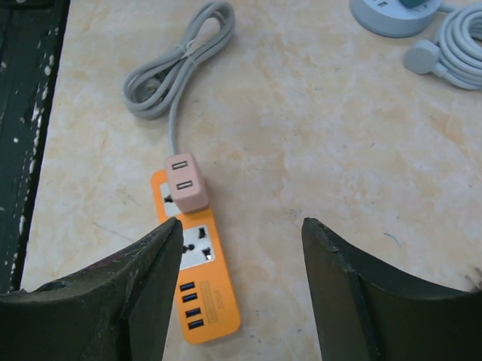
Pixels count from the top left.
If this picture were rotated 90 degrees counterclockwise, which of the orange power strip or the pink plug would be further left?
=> The pink plug
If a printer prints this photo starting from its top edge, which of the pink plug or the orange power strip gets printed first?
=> The pink plug
